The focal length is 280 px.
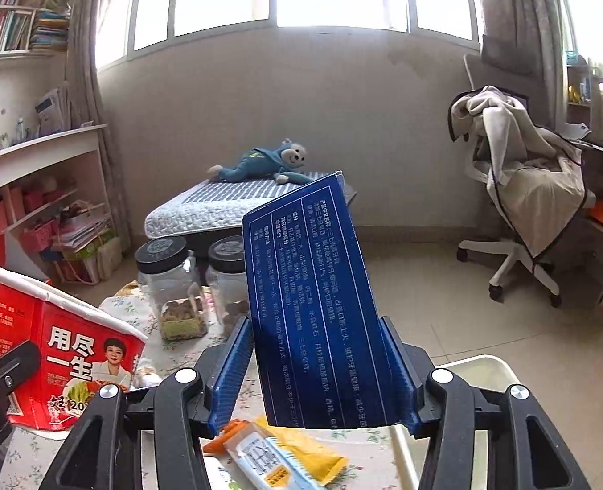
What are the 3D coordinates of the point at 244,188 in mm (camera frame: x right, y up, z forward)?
(-179, 176, 840)

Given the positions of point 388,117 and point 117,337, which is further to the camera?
point 388,117

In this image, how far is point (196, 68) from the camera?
100.1cm

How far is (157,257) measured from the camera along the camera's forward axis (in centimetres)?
37.4

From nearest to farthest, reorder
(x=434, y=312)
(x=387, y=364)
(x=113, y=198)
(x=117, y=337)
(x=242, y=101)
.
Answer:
(x=387, y=364) < (x=117, y=337) < (x=434, y=312) < (x=242, y=101) < (x=113, y=198)

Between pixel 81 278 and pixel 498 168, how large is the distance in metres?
1.800

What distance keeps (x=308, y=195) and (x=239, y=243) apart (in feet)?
1.036

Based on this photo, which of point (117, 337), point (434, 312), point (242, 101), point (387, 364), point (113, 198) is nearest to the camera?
point (387, 364)

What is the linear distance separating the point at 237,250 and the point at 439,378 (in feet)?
1.169

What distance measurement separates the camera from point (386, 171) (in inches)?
47.10

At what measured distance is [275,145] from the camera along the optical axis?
1159mm

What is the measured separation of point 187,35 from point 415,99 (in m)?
1.100

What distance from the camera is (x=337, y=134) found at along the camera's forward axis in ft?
3.720

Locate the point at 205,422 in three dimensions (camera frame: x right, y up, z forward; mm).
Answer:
(-27, -47, 60)

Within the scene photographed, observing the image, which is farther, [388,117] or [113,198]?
[113,198]

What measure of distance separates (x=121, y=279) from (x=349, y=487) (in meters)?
1.283

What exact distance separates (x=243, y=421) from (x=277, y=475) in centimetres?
9.3

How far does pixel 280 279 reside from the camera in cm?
11.3

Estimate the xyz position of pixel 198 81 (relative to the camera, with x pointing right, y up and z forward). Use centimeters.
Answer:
(-47.2, 74.2, 102.7)

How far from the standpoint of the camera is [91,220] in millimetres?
1028

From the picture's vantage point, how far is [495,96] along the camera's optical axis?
705 millimetres

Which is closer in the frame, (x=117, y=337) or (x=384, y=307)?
(x=117, y=337)

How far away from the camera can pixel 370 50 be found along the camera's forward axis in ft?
3.145
